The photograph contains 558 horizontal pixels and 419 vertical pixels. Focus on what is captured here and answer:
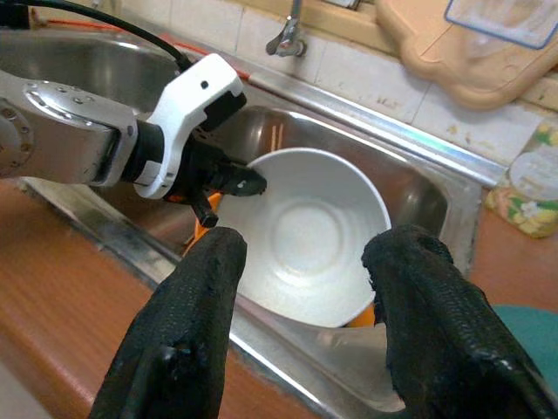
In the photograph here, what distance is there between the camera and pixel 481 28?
44.2 cm

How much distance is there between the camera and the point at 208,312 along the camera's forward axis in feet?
0.220

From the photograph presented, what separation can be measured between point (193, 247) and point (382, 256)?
0.049 m

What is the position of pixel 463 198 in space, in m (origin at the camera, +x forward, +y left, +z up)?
(0.444, -0.236, 0.009)

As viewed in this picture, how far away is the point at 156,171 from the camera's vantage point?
26.8 cm

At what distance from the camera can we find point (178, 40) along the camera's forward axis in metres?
0.750

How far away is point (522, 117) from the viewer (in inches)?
19.27

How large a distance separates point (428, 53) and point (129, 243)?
48.9 centimetres

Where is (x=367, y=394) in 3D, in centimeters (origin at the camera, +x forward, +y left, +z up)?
(18.9, -4.8, -10.3)

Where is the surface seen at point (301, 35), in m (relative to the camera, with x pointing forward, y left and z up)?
(0.609, -0.040, 0.297)

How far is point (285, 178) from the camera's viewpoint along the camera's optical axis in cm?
35.7

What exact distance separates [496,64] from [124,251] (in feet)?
1.689

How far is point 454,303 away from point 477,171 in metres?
0.517

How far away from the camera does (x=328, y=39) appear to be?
606mm

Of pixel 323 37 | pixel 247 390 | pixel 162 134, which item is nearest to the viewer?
pixel 247 390

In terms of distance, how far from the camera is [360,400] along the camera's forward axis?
7.29 inches

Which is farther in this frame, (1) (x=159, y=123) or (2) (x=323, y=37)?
(2) (x=323, y=37)

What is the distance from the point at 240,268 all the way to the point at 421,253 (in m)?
0.048

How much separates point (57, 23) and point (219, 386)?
778 millimetres

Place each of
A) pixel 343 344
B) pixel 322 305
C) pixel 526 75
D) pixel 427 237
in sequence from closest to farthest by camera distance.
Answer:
pixel 427 237
pixel 343 344
pixel 322 305
pixel 526 75

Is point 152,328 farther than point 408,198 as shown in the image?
No

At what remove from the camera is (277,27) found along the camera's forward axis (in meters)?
0.646

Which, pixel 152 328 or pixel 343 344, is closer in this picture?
pixel 152 328
